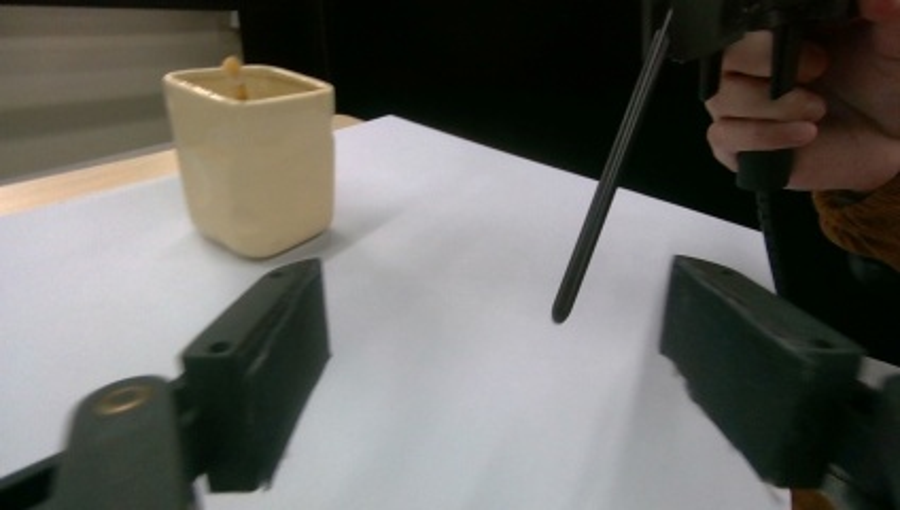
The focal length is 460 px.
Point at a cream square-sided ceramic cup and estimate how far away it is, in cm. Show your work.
Position in the image: (253, 143)
Edge pixels: (178, 165), (333, 157)
Apparent size = √((333 − 178)² + (165 − 157)²) = 155 px
Actual size ≈ 9.8 cm
Depth = focal length × actual size / apparent size = 460 × 9.8 / 155 = 29.1 cm
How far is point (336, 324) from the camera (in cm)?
27.4
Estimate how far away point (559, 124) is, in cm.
90.2
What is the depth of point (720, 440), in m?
0.24
